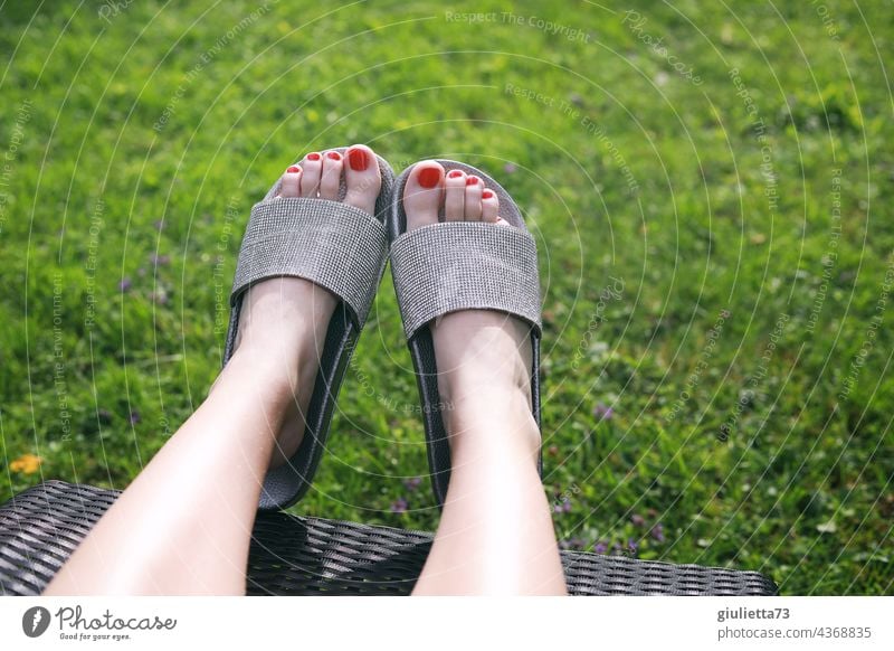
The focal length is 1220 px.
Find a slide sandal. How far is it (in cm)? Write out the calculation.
Pixel: (327, 265)
Opposite edges: (291, 503), (338, 148)
Apparent span = sqrt((338 - 291)^2 + (503 - 148)^2) = 358 px
Physical span: about 24.0 cm
Distance = focal length * physical span / apparent span = 1220 * 24.0 / 358 = 81.8 cm
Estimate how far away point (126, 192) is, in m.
1.023
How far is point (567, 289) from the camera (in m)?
0.968
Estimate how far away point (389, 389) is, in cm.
90.5
